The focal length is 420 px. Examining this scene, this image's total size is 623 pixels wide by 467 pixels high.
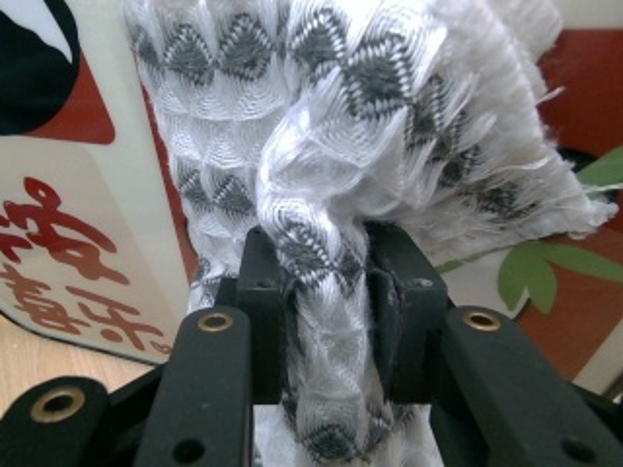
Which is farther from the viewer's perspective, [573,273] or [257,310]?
[573,273]

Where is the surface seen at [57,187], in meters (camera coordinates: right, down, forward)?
(-0.088, -0.016, 0.142)

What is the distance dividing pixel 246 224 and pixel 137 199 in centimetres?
5.8

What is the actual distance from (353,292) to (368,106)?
0.109ft

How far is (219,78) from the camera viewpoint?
0.08m

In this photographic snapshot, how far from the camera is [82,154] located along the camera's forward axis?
0.414ft

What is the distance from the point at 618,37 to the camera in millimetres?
80

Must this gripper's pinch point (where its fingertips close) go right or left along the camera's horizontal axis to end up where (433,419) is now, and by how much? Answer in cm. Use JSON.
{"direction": "right", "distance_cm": 1.9}

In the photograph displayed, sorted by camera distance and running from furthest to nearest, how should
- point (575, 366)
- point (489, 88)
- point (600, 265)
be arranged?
point (575, 366) → point (600, 265) → point (489, 88)

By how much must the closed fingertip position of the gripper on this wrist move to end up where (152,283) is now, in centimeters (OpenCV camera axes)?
(-6.7, 1.4, 5.6)

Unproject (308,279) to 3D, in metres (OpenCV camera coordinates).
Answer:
(-0.001, 0.008, 0.077)

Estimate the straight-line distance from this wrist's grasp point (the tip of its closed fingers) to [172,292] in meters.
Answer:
0.08

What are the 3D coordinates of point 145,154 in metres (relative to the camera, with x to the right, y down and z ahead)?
(-0.048, -0.023, 0.119)

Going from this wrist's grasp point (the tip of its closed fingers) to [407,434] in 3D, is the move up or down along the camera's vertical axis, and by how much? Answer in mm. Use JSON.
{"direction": "down", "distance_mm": 37}

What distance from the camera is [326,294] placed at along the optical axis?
77 mm

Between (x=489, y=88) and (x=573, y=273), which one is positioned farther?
(x=573, y=273)

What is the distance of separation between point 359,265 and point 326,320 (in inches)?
0.47

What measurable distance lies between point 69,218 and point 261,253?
0.11 metres

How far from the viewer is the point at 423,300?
0.245 ft

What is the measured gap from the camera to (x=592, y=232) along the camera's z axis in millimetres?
88

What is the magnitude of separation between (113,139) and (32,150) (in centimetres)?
3.6

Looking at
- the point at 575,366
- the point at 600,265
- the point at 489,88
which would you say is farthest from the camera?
the point at 575,366

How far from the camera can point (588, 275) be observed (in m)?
0.12

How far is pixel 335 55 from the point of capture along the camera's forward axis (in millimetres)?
66

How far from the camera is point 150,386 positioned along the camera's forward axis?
6.7 cm

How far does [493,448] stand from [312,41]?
0.06m
